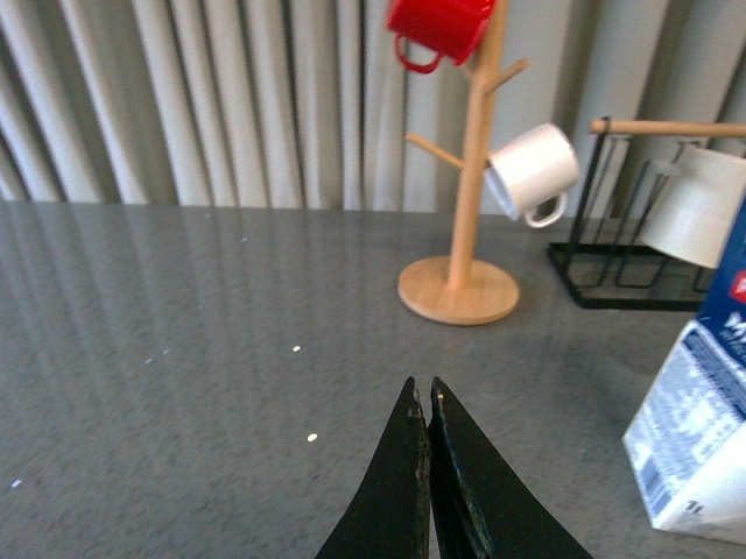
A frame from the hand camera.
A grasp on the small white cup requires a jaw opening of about 9 centimeters.
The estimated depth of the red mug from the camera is 35 centimeters.
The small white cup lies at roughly 41 centimeters from the camera.
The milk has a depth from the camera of 25 centimeters.
